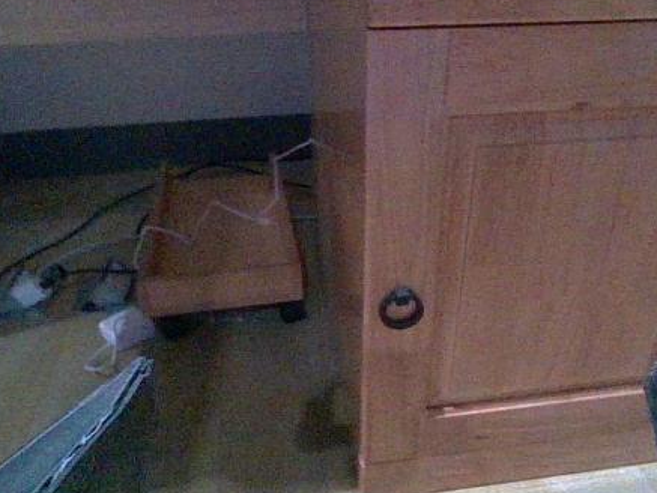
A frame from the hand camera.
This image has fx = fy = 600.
Prompt: please estimate depth for the cabinet door near (573, 242)
In mm, please. Roughly is fine.
Response: 533

Prompt: Compare the depth of point (599, 23) and point (609, 426); which is closer to the camera?
Response: point (599, 23)

Prompt: What's the depth of point (394, 24) in this frame? In mm, please. Roughly is fine.
Response: 412

Prompt: What's the spatial distance between point (394, 24) and the cabinet door near (573, 242)? In mm, please. Roughly is fine.
Response: 261

Prompt: Which of these two is further from the camera: point (508, 447), point (548, 27)?
Response: point (508, 447)

Prompt: Guess how far point (396, 83) is from the lens. In mm, please. Roughly is fine.
Response: 433

Prompt: What's the camera depth reading for point (363, 160)? In mm, please. Roughly is fine.
Response: 475

